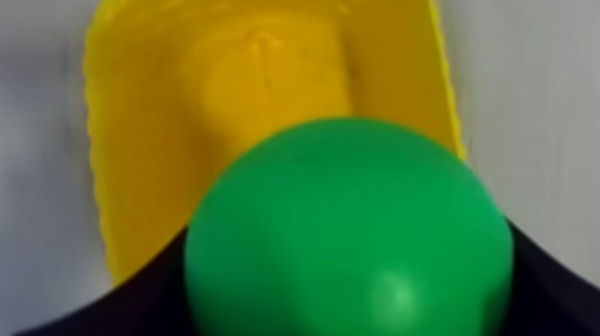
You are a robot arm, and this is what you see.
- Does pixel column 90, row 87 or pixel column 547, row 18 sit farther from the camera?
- pixel column 547, row 18
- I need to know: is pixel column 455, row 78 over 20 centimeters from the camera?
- yes
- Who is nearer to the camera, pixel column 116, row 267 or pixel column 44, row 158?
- pixel column 116, row 267
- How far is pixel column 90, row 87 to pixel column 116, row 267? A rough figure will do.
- 10 centimeters
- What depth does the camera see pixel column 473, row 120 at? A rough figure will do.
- 39 centimeters
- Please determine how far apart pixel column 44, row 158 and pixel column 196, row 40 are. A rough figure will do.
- 16 centimeters
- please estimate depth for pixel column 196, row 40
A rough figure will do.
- 37 centimeters
